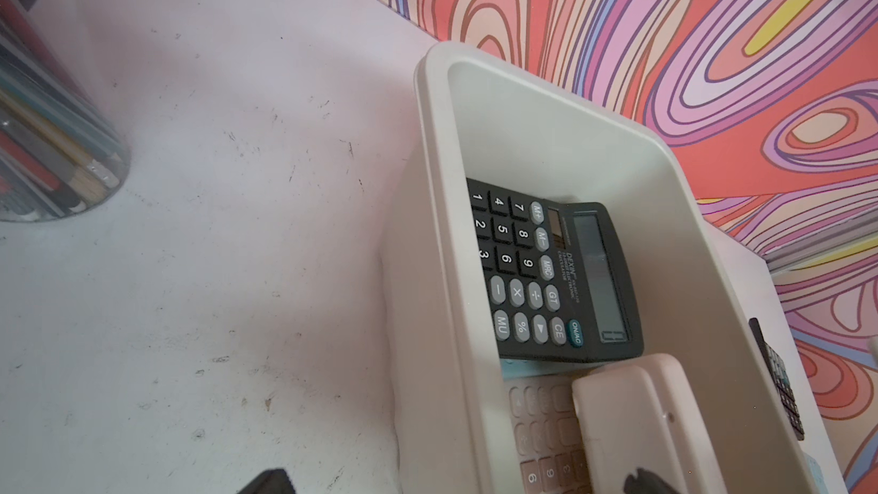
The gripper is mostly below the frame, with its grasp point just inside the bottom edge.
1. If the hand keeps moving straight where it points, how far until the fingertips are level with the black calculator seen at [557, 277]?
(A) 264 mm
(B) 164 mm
(B)
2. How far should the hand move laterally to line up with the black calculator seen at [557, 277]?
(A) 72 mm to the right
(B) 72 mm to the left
(A)
